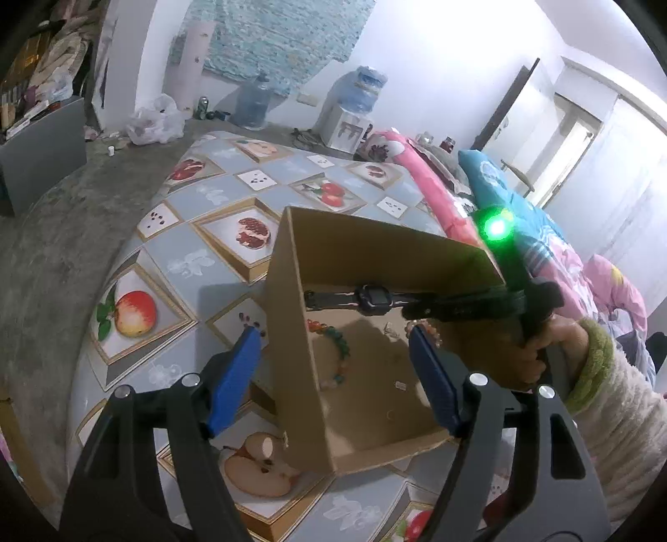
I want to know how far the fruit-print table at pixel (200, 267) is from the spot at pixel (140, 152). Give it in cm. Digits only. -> 139.1
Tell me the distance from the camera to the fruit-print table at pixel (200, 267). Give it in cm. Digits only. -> 27.8
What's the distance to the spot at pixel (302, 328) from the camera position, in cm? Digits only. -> 16.2
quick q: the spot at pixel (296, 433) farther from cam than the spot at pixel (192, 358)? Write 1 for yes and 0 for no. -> 0
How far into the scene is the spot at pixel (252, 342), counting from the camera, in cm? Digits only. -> 10.7
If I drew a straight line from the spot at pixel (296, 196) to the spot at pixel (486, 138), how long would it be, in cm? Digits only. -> 262.6
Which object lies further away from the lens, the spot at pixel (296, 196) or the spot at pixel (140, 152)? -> spot at pixel (140, 152)
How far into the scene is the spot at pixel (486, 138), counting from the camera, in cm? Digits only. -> 210.1
